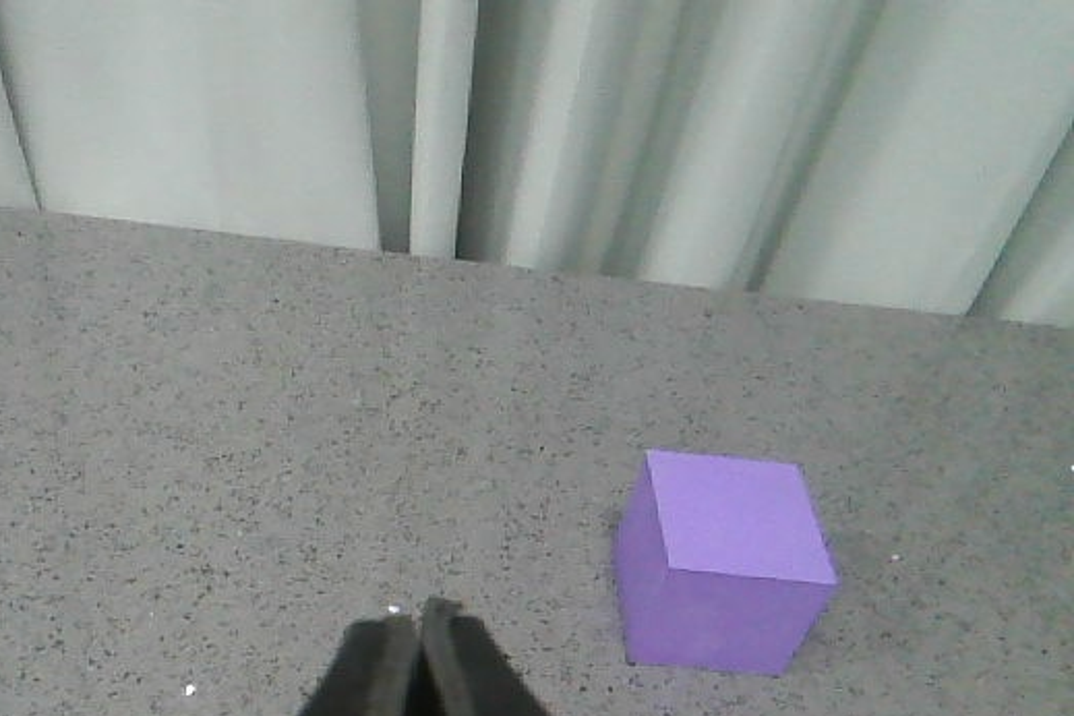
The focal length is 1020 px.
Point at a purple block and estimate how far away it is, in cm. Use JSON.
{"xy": [723, 559], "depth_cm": 36.6}
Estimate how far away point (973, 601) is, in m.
0.443
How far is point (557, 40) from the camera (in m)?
0.513
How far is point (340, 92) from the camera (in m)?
0.529
